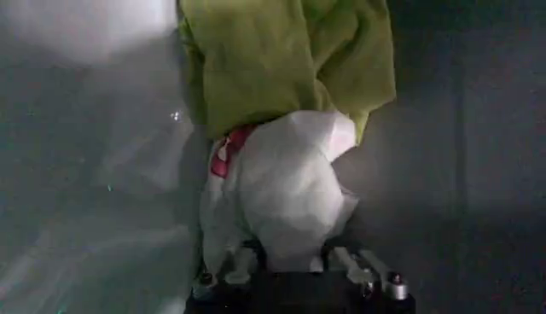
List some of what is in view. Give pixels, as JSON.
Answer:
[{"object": "smooth drum wall", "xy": [85, 170]}, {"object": "clothes", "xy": [281, 170]}]

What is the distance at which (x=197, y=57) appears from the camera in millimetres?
220

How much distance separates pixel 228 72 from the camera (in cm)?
20.1

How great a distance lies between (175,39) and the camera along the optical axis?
8.53 inches
